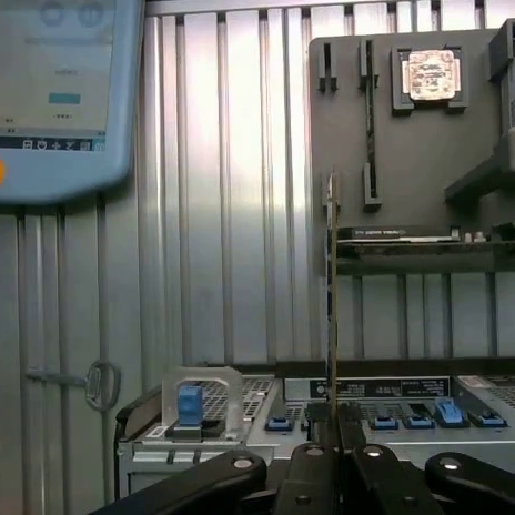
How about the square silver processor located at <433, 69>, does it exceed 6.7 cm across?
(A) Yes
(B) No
(B)
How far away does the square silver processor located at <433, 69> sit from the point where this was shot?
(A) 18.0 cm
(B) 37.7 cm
(B)
